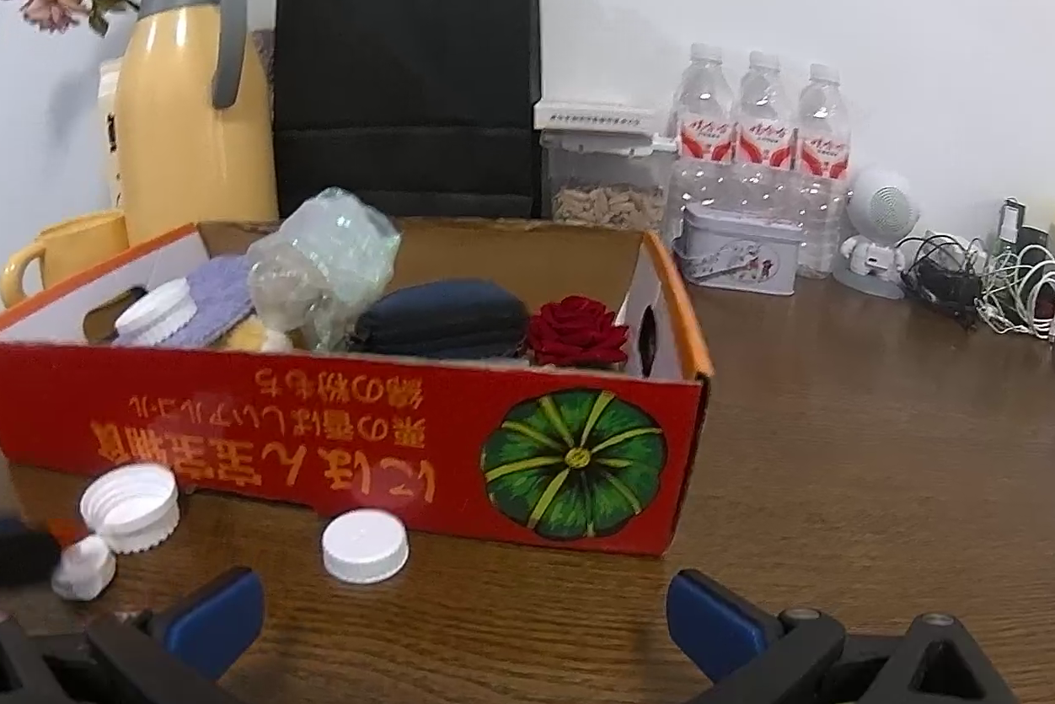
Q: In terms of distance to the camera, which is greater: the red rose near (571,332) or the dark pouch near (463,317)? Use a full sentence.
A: In terms of distance to the camera, between the red rose near (571,332) and the dark pouch near (463,317) the larger belongs to the red rose.
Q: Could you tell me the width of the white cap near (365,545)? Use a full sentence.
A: For the white cap near (365,545), the width is 2.9 cm.
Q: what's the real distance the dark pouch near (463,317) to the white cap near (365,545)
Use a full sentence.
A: A straight line from the dark pouch near (463,317) to the white cap near (365,545) would be 9.2 cm long.
